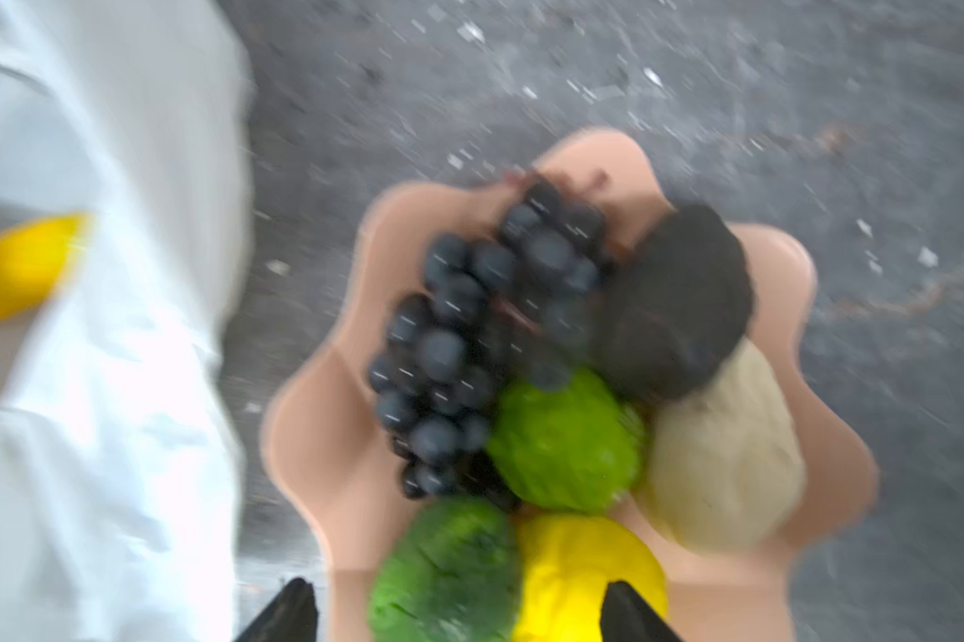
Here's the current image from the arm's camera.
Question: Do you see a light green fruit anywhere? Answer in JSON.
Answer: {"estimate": true}

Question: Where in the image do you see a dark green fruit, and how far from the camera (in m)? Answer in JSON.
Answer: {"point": [444, 601], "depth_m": 0.14}

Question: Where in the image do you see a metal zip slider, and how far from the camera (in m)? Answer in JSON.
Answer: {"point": null, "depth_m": null}

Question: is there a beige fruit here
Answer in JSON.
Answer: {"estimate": true}

